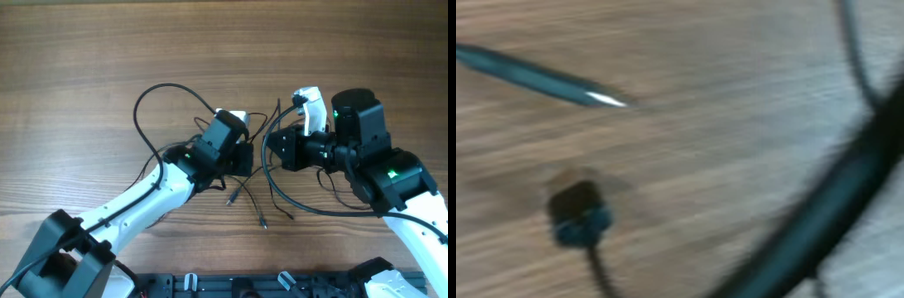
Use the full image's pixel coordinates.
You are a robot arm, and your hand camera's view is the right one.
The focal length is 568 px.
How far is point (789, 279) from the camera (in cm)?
19.6
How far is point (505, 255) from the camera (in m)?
0.157
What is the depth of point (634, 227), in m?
0.173
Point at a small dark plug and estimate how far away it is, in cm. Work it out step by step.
Position in the image: (579, 213)
Opposite edges: (565, 189), (591, 246)
Apparent span = sqrt((591 - 565)**2 + (246 - 189)**2) = 63 px
True span ~ 1.9 cm
Distance from the camera = focal length * true span / apparent span = 568 * 1.9 / 63 = 17.1 cm
